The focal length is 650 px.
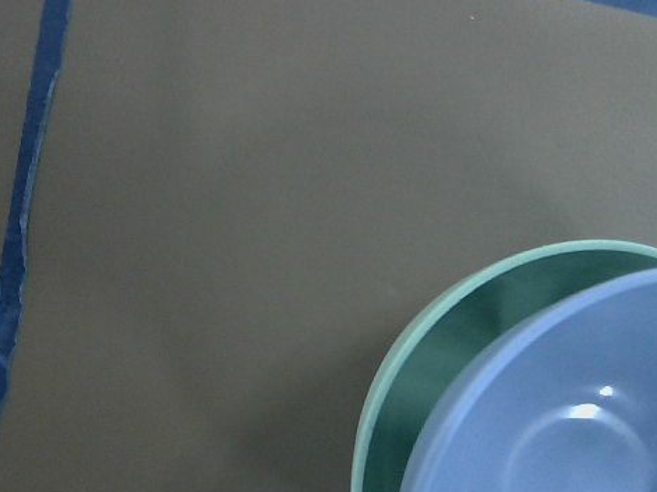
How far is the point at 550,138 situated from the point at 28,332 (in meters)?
0.218

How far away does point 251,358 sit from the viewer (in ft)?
0.832

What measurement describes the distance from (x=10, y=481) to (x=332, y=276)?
141 mm

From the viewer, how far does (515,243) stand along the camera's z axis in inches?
10.48

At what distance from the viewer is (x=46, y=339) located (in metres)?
0.243

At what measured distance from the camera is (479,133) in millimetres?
262

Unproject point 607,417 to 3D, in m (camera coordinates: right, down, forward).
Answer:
(0.091, 0.056, 0.210)

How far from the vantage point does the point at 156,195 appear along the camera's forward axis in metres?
0.247

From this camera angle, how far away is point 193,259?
25.0 cm

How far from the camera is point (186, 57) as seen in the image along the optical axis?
247 mm

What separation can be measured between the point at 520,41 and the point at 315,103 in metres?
0.089

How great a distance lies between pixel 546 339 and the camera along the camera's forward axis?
192mm

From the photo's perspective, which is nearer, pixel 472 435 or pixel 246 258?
pixel 472 435

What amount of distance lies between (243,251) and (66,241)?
0.065 meters

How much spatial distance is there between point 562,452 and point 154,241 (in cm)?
16.3

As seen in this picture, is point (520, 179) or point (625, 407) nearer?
point (625, 407)

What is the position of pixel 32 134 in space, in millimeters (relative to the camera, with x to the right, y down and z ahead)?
(-108, -41, 241)

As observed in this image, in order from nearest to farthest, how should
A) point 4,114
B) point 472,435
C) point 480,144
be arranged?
point 472,435 < point 4,114 < point 480,144

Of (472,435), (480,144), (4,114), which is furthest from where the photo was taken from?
(480,144)

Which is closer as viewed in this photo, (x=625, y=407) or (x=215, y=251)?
(x=625, y=407)

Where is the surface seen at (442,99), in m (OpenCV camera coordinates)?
(0.046, -0.059, 0.260)

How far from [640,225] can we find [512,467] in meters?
0.128

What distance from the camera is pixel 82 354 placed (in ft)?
0.805
